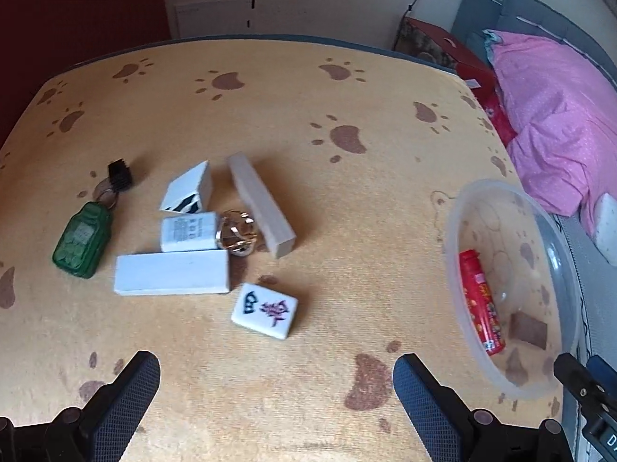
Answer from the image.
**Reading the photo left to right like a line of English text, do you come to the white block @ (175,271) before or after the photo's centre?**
before

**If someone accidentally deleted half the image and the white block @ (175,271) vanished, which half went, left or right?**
left

